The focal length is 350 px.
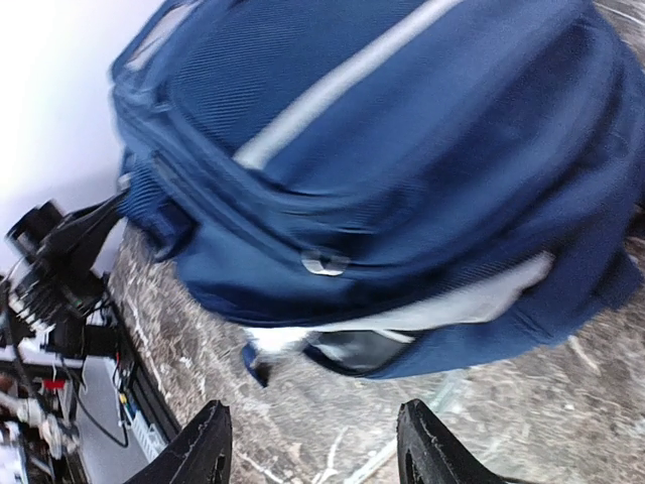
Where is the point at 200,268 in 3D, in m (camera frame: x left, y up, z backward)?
(0.064, -0.015, -0.186)

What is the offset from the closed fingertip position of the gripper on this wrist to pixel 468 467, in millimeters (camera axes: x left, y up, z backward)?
(-32, 5, 37)

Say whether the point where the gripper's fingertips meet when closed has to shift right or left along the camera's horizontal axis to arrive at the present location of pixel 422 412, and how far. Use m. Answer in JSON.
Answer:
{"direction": "right", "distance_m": 0.029}

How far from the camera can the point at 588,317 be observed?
151 mm

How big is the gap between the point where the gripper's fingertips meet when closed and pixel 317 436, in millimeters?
202

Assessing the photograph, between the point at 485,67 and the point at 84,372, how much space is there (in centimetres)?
96.3

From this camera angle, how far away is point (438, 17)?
0.388 feet

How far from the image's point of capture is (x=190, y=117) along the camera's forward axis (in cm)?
14.9

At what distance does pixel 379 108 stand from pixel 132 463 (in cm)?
64.4

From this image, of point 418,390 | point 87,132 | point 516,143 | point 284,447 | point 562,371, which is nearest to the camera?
point 516,143

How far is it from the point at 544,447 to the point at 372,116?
215 millimetres

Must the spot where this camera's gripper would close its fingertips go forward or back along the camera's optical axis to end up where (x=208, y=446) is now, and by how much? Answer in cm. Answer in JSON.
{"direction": "back", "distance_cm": 1.9}

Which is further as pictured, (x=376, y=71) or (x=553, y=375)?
(x=553, y=375)

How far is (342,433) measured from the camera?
249mm

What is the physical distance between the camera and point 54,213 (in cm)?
25.1

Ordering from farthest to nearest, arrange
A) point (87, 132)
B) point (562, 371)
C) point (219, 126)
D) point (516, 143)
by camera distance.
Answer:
point (87, 132) → point (562, 371) → point (219, 126) → point (516, 143)

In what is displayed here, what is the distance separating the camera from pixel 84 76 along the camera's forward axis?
0.52m

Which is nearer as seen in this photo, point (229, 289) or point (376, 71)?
point (376, 71)

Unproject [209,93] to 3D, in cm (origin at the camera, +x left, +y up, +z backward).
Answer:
(4.9, 7.1, -14.8)

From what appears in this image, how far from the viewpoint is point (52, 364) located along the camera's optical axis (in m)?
0.66

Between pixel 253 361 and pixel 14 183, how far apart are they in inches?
24.00

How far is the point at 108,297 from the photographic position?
2.123 ft

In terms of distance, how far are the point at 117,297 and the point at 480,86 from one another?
2.291 feet

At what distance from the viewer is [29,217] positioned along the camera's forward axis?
0.23m

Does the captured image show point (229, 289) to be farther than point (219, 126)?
Yes

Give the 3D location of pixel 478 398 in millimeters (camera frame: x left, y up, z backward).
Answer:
(-108, -102, -193)

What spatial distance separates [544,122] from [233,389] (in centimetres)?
35.4
